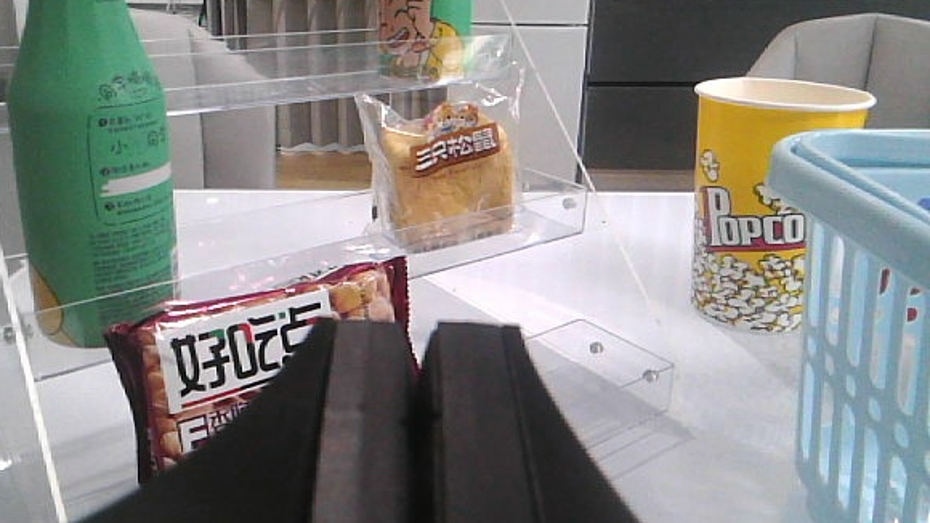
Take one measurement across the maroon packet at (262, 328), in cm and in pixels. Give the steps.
Actual size ~ 13.1 cm
Opposite edges: (131, 403), (382, 261)
Size in pixels = sqrt((382 - 131)**2 + (403 - 261)**2) = 288 px
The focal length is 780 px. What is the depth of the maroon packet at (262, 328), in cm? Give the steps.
Distance from the camera = focal length * actual size / size in pixels = 780 * 13.1 / 288 = 35.5 cm
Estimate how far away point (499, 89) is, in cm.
49.2
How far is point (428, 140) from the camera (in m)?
0.44
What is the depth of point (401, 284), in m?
0.40
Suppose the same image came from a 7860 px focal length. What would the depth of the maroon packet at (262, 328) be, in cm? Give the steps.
Distance from the camera = focal length * actual size / size in pixels = 7860 * 13.1 / 288 = 357.5 cm
